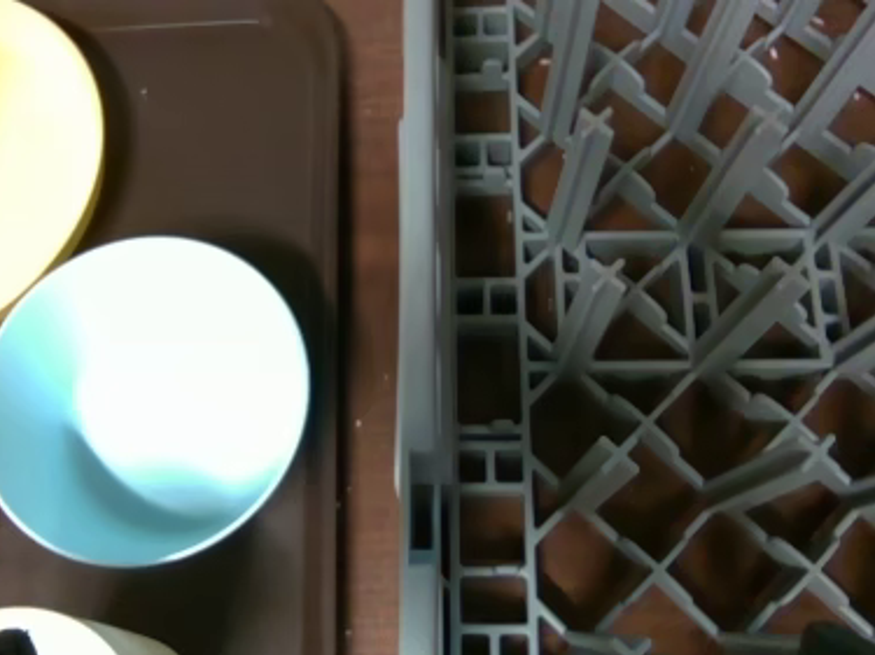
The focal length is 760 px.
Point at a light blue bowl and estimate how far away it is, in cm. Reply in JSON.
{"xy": [141, 399], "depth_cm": 30.5}
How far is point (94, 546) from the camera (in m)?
0.258
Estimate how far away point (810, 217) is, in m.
0.309
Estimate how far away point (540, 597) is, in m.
0.276
